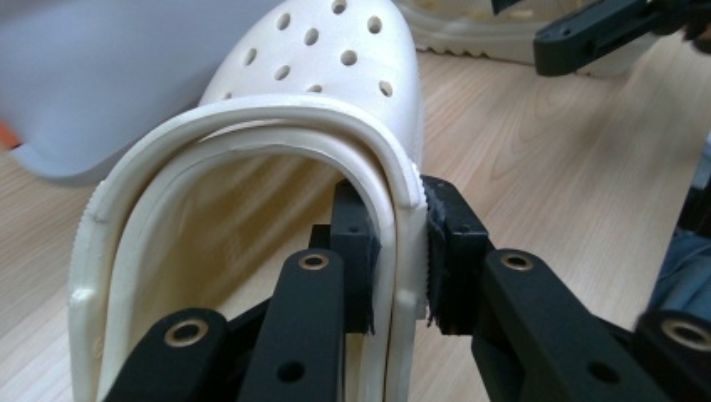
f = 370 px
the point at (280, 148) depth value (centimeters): 8.6
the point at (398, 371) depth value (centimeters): 8.7
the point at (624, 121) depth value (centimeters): 30.3
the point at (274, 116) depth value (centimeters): 8.2
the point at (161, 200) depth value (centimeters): 8.8
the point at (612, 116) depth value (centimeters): 30.2
